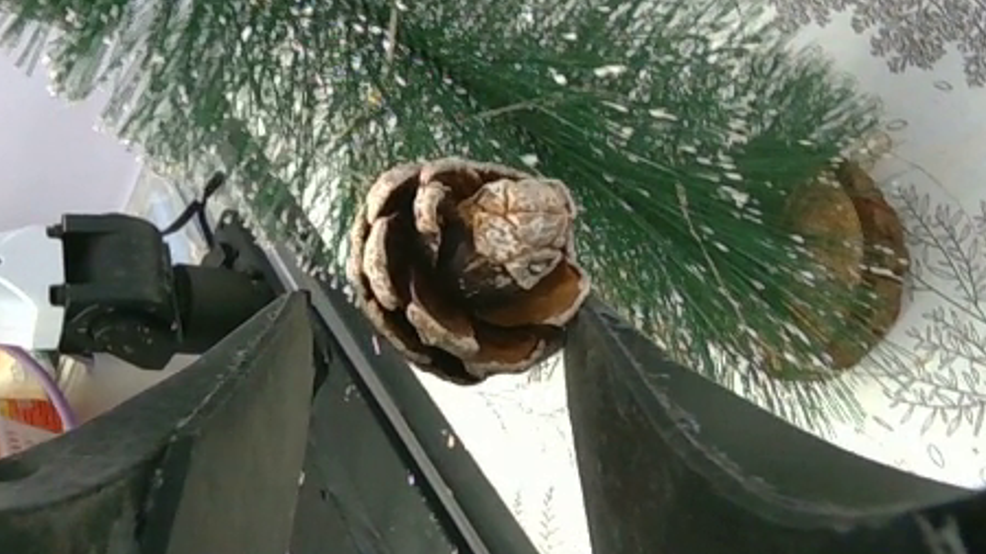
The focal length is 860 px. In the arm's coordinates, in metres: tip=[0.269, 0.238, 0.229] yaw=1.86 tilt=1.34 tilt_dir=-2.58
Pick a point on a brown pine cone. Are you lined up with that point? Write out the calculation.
Brown pine cone: pixel (465, 274)
Spot straight below the gripper: (930, 406)
Offset right in the picture ≈ 0.019 m (measured parallel to the ground, though from here the point appears left of the landing spot)
Offset up in the picture ≈ 0.002 m
Picture right, in the arm's axes = (cos(yaw), sin(yaw)) = (cos(1.86), sin(1.86)) = (-0.285, 0.958)
Picture up, in the arm's axes = (-sin(yaw), cos(yaw)) = (-0.958, -0.285)
Move = offset right * picture right + offset up * picture up = 0.019 * (-0.285, 0.958) + 0.002 * (-0.958, -0.285) = (-0.007, 0.018) m
Target = tip + move = (0.269, 0.238) + (-0.007, 0.018) = (0.262, 0.256) m
Distance to move = sqrt((-0.007)^2 + 0.018^2) = 0.019 m
Lined up (within 0.02 m)? 0.019 < 0.02, so yes
